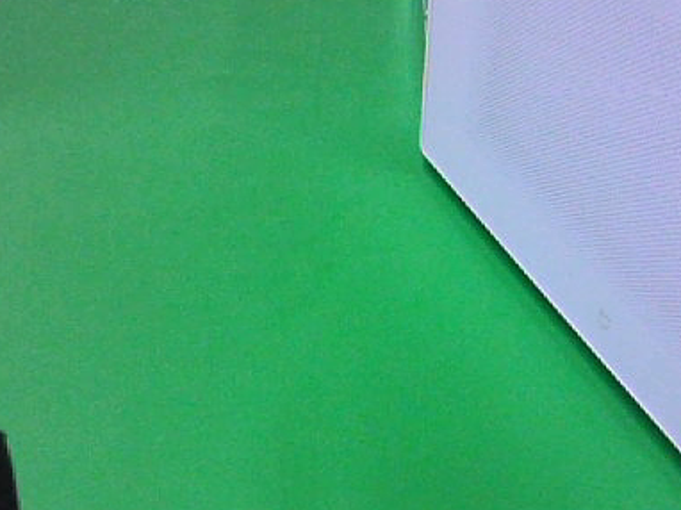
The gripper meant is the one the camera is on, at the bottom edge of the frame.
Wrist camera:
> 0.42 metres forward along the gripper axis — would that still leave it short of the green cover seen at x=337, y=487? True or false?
False
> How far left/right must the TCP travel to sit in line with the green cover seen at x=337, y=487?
Left by 1.4 centimetres
